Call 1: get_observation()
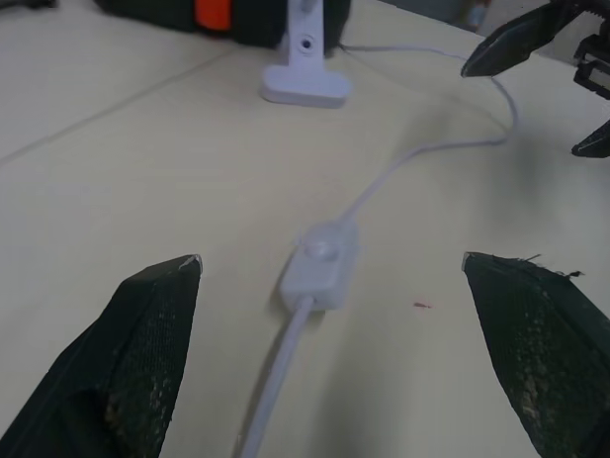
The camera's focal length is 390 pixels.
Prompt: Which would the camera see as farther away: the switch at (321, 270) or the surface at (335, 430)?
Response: the switch at (321, 270)

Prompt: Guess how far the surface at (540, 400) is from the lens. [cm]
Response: 7.1cm

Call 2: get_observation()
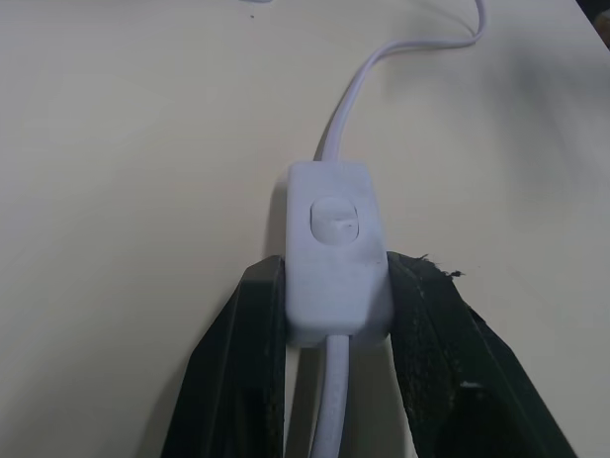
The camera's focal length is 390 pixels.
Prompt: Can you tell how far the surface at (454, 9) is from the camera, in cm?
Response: 23.9cm

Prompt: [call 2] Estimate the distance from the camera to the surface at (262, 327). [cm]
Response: 6.7cm

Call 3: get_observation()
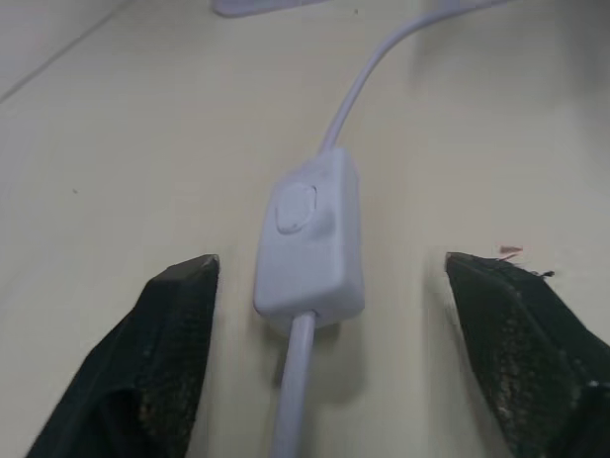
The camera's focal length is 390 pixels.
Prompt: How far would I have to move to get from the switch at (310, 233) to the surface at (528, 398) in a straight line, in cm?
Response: 5.3cm

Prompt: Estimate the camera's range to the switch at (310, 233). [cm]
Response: 9.2cm

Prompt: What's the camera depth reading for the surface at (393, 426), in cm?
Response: 8.8cm

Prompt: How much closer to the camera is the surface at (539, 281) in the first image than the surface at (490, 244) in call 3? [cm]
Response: 3.8cm

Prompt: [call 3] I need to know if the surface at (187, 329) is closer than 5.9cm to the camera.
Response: no

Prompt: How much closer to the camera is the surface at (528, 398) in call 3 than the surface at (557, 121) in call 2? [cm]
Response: 13.2cm

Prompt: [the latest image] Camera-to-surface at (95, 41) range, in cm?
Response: 25.7cm

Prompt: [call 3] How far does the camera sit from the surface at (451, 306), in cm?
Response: 10.4cm

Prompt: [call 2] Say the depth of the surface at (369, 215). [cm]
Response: 9.9cm

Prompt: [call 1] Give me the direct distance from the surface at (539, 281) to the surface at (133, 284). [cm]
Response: 7.9cm

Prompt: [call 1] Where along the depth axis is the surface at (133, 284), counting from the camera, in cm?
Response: 7.6cm

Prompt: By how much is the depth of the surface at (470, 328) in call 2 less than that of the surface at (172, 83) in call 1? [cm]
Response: 25.4cm

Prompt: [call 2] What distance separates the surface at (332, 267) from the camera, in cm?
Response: 8.8cm

